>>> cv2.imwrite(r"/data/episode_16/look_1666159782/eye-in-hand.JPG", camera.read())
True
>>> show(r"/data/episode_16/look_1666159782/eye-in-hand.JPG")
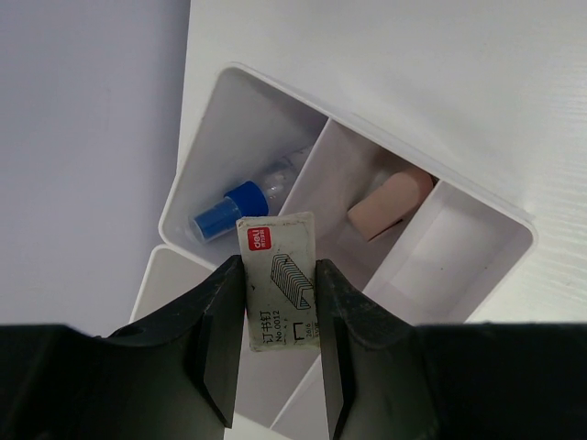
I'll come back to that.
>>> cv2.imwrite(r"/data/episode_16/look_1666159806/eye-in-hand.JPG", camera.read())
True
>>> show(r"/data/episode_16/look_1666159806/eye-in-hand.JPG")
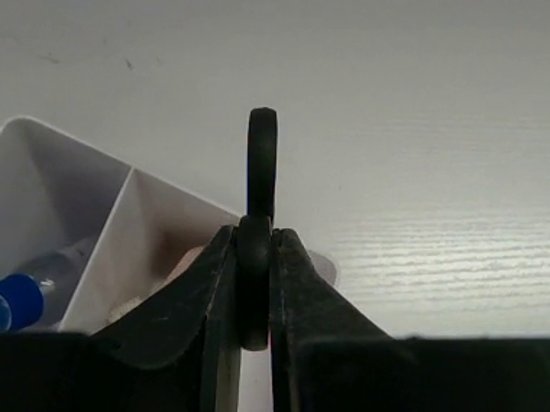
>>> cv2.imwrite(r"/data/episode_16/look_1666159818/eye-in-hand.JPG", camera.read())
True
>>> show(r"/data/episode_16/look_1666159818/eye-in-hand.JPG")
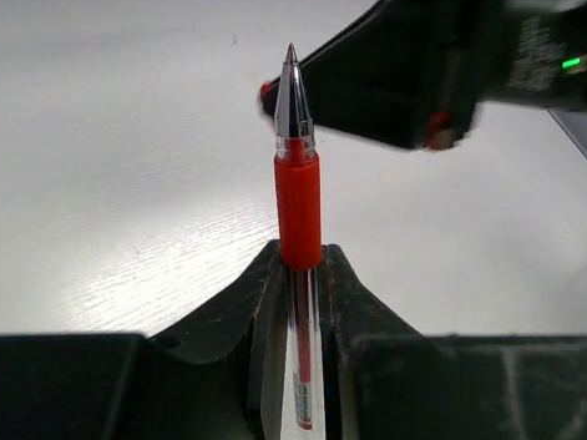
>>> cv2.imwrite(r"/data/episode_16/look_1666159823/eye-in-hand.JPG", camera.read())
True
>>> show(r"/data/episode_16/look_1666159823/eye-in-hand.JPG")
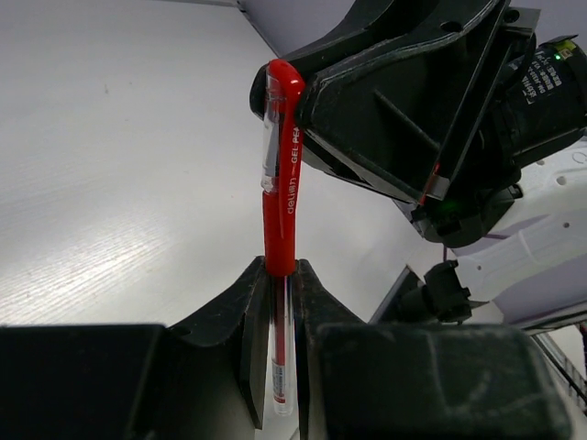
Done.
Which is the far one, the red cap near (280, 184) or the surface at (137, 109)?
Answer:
the surface at (137, 109)
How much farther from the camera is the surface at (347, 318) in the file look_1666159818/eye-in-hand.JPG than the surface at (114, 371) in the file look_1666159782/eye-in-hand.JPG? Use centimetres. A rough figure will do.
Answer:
4 centimetres
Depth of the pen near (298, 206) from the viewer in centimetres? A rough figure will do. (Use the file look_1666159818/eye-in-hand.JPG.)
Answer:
11 centimetres
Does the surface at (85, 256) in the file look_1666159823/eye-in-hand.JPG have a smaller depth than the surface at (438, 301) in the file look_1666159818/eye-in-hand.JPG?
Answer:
yes
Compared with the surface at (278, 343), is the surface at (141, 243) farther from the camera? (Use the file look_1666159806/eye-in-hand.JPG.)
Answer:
yes
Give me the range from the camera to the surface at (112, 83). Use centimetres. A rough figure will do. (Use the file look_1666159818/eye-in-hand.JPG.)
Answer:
47 centimetres
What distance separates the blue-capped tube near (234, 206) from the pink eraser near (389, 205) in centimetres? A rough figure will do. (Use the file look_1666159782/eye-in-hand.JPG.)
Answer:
9 centimetres
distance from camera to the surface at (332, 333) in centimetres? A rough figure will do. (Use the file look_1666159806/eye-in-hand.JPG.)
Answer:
8 centimetres
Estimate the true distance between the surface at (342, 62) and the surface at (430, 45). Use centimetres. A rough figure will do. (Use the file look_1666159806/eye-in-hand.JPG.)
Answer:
6 centimetres
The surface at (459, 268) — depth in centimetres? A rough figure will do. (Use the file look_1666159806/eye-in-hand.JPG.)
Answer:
34 centimetres
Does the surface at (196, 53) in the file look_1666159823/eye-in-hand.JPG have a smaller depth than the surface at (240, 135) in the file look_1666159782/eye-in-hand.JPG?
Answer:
no
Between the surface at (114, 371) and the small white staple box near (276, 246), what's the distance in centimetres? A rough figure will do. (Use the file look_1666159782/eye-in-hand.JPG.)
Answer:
9 centimetres
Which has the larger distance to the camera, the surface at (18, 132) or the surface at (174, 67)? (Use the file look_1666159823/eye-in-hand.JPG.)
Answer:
the surface at (174, 67)
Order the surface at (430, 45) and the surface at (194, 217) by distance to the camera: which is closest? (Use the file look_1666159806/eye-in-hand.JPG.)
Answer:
the surface at (194, 217)
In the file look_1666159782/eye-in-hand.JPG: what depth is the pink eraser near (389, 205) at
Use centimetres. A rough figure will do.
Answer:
21 centimetres
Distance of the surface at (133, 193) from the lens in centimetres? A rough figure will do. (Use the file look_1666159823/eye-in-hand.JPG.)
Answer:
44 centimetres
